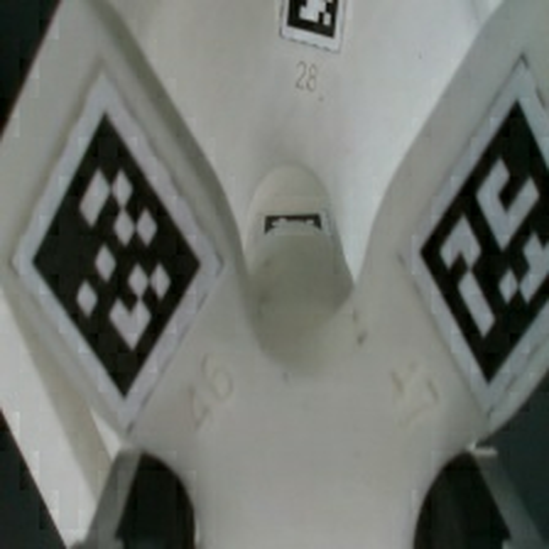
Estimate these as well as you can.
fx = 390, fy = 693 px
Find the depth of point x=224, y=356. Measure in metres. 0.07 m or so.
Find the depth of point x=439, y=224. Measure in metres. 0.06 m or so.
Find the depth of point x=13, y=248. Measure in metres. 0.06 m or so.
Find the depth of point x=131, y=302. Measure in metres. 0.06 m or so.
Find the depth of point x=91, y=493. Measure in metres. 0.17 m or so.
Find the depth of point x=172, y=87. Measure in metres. 0.16 m or so.
